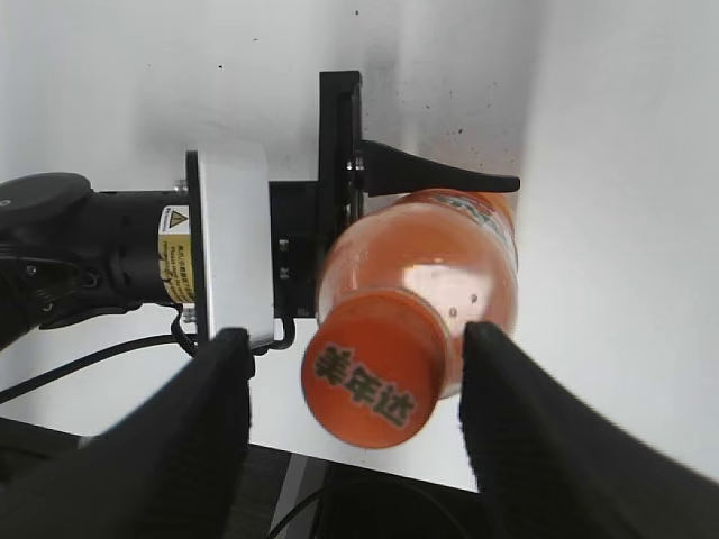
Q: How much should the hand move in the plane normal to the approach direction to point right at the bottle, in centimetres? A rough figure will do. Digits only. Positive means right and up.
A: (2, 2)
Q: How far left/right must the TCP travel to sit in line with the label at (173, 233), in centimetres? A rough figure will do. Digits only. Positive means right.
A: -7
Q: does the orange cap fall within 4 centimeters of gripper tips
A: Yes.
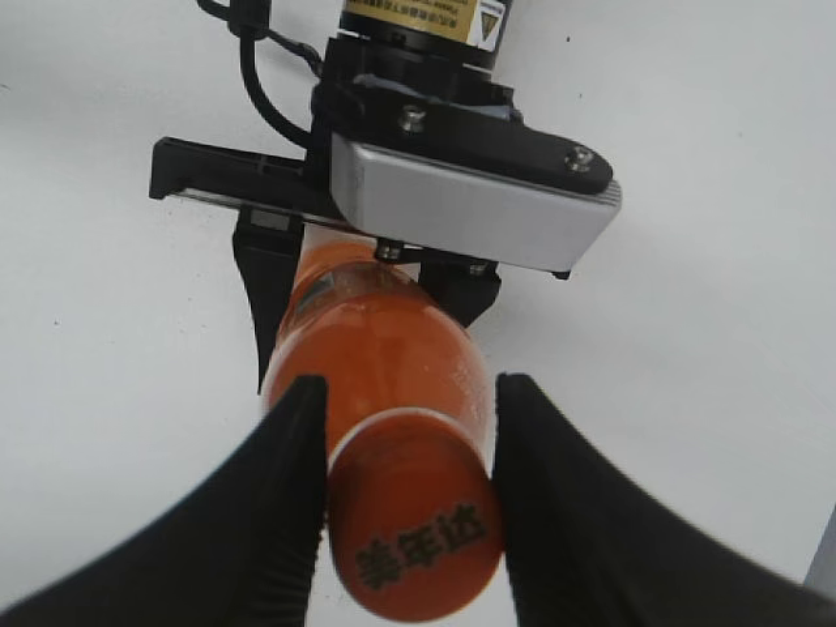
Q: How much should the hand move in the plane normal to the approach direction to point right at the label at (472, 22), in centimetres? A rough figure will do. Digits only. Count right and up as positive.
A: (2, 7)
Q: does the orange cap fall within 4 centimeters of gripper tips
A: Yes.
